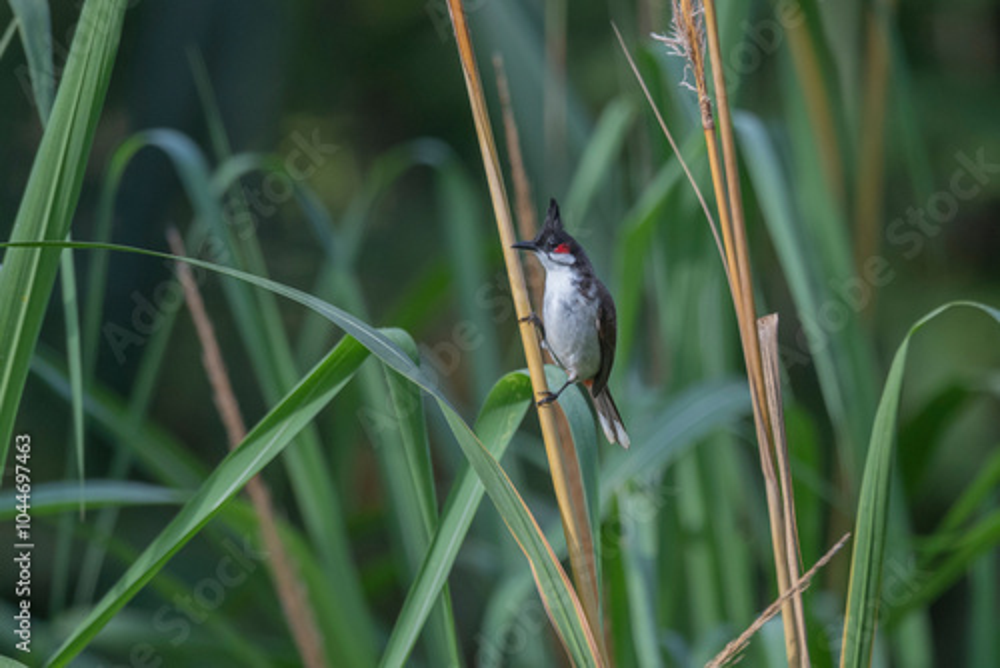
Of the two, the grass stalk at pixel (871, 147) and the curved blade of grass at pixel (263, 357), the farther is the grass stalk.
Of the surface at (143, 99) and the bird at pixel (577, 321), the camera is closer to the bird at pixel (577, 321).
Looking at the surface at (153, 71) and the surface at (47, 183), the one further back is the surface at (153, 71).
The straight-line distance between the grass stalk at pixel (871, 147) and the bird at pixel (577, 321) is 0.33 metres.
